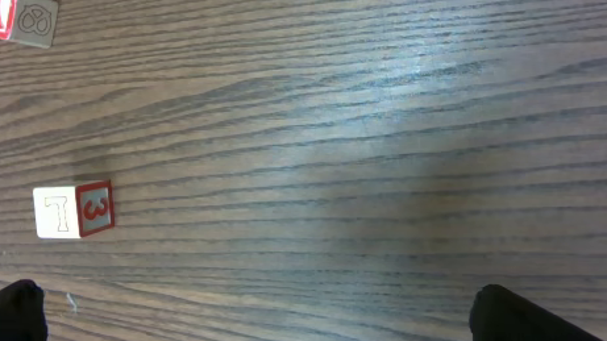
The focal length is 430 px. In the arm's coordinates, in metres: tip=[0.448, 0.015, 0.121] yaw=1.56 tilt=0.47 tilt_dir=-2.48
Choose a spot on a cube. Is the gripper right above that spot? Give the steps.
Cube: pixel (75, 208)
Where the gripper would land: (345, 202)
Error right in the image ≈ -0.144 m
Error up in the image ≈ -0.009 m
Image right, in the arm's axes = (cos(yaw), sin(yaw)) = (cos(1.56), sin(1.56)) = (0.011, 1.000)
Image up, in the arm's axes = (-sin(yaw), cos(yaw)) = (-1.000, 0.011)
Move = error right * image right + error up * image up = -0.144 * (0.011, 1.000) + (-0.009) * (-1.000, 0.011) = (0.007, -0.144) m
New position = tip + move = (0.448, 0.015) + (0.007, -0.144) = (0.455, -0.129) m
Distance to move = sqrt(0.007^2 + (-0.144)^2) = 0.144 m
Lined up (within 0.02 m)? 0.144 >= 0.02, so no
